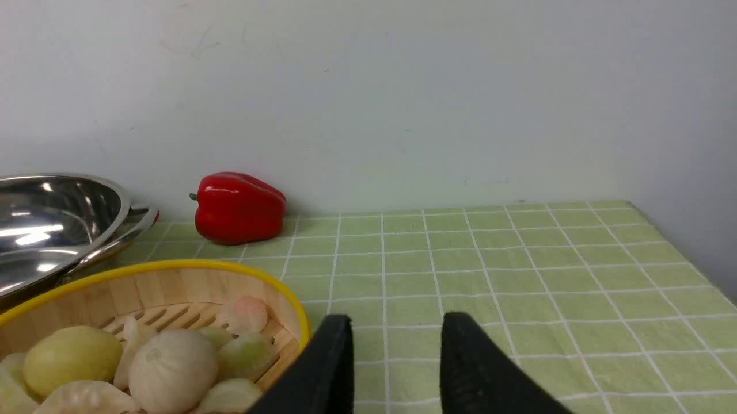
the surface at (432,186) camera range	23.6 in
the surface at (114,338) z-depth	13.6 in
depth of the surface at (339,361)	3.7 in
